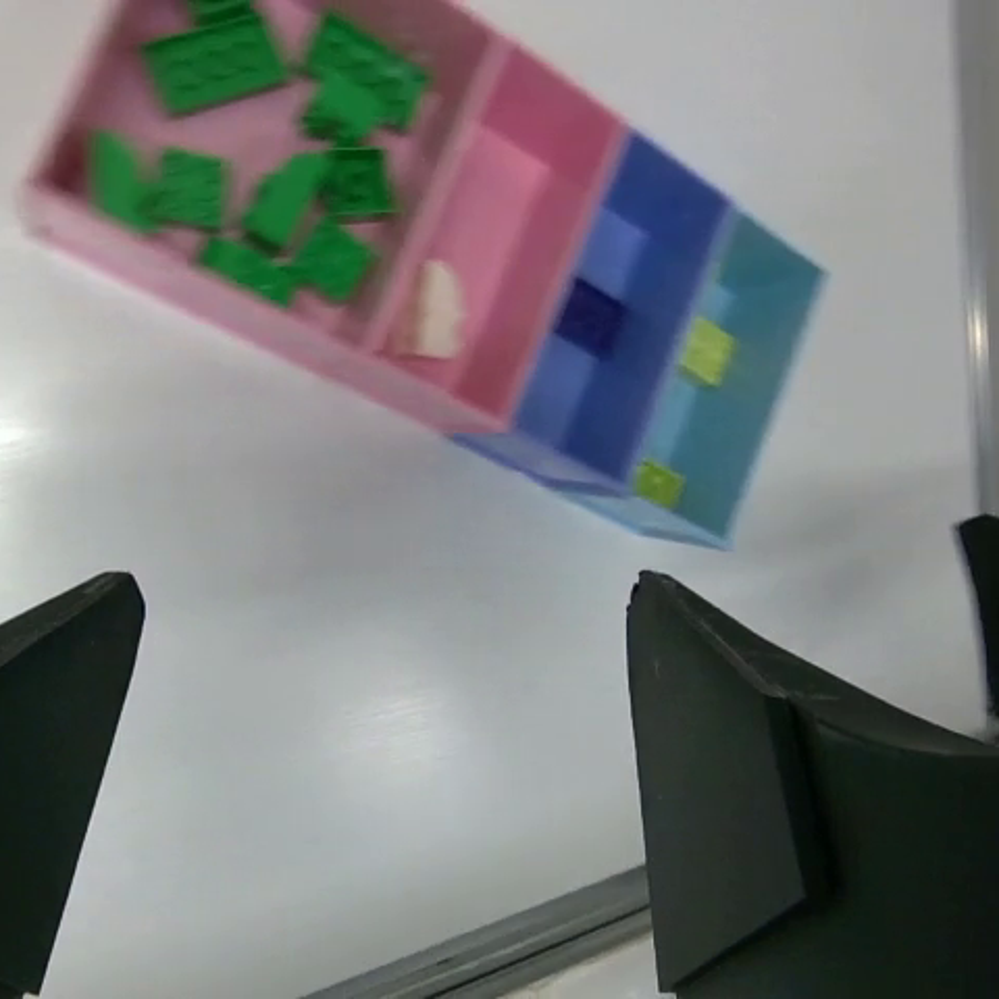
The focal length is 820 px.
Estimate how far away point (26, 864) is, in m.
0.11
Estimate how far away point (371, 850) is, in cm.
44.9
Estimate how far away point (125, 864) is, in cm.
40.2
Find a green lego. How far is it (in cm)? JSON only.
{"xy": [227, 61], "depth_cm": 37.7}
